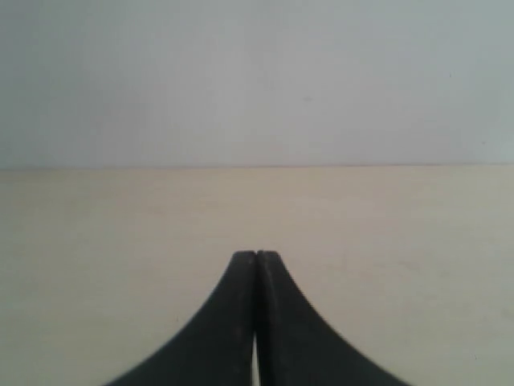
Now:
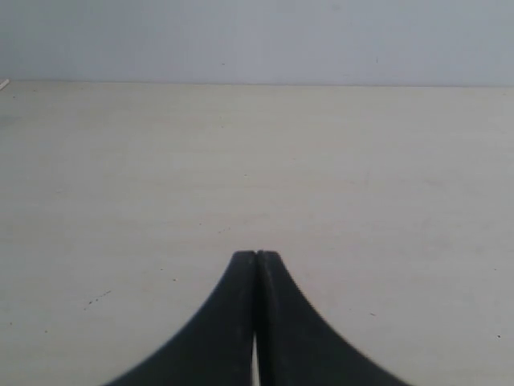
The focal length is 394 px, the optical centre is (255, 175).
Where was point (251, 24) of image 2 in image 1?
[228, 112]
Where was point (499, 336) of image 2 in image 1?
out of view
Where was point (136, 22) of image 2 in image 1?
[118, 112]
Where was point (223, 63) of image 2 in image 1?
[202, 147]
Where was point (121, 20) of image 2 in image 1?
[103, 111]
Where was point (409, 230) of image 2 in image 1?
[387, 318]
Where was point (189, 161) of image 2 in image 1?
[166, 249]
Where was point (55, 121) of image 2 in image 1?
[31, 210]
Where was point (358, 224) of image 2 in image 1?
[336, 314]
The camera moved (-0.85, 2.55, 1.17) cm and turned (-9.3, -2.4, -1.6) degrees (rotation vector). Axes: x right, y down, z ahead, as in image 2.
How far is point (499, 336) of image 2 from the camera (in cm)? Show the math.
Match in image 1: out of view, so can't triangulate
Depth by eye ~ 29.8 cm
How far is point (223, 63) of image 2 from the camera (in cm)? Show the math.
Match in image 1: (202, 147)
Lens distortion: small
With the camera's turn undone = (202, 147) rotated by (9.3, 2.4, 1.6) degrees = (219, 80)
Disparity in y = 80 - 63 = 17 px
Pixels from centre = 80 - 175 = -95 px
Depth = (focal length * move down - pixels from centre * move ahead) / disparity = (394 * 2.55 - (-95) * 1.17) / 17 = (1004.7 - (-111.15)) / 17 = 1115.85 / 17 = 65.6 cm
